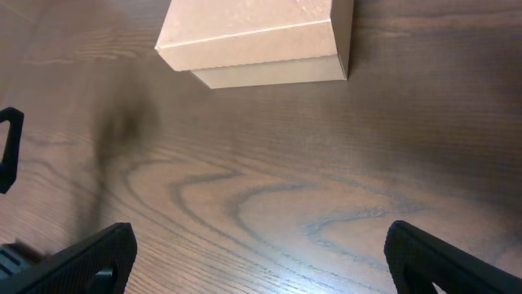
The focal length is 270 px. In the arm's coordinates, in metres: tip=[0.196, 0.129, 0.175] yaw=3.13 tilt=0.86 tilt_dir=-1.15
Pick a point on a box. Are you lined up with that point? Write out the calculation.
Box: at (245, 42)
Where the gripper would land, going straight down: (344, 240)
Offset right in the image ≈ -0.059 m
Offset up in the image ≈ 0.178 m
Image right, in the arm's axes = (cos(yaw), sin(yaw)) = (cos(3.13), sin(3.13)) = (-1.000, 0.012)
Image up, in the arm's axes = (-sin(yaw), cos(yaw)) = (-0.012, -1.000)
Move = offset right × image right + offset up × image up = -0.059 × (-1.000, 0.012) + 0.178 × (-0.012, -1.000) = (0.057, -0.179) m
Target = tip + move = (0.196, 0.129) + (0.057, -0.179) = (0.253, -0.050) m
Distance to move = √(0.057² + (-0.179)²) = 0.188 m
Lined up (within 0.02 m)? 0.188 ≥ 0.02, so no
